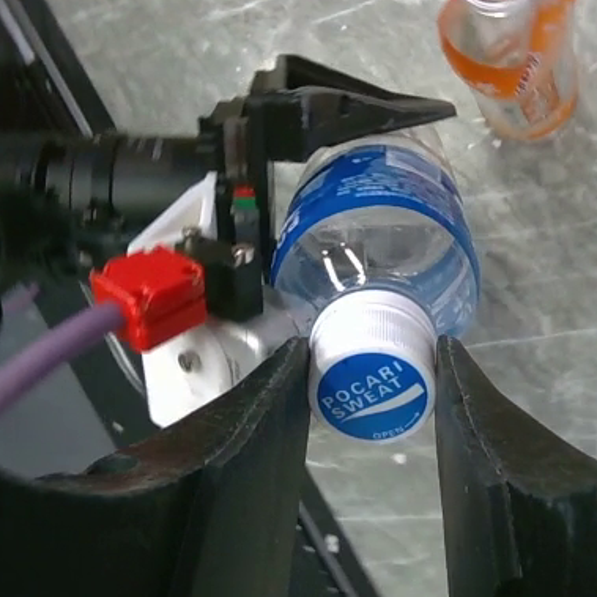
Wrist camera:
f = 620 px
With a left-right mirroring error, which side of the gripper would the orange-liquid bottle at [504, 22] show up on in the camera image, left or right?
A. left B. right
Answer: A
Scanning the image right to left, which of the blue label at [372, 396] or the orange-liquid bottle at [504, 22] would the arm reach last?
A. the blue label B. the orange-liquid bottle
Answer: A
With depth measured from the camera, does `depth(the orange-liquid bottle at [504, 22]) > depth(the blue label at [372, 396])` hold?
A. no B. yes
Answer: B
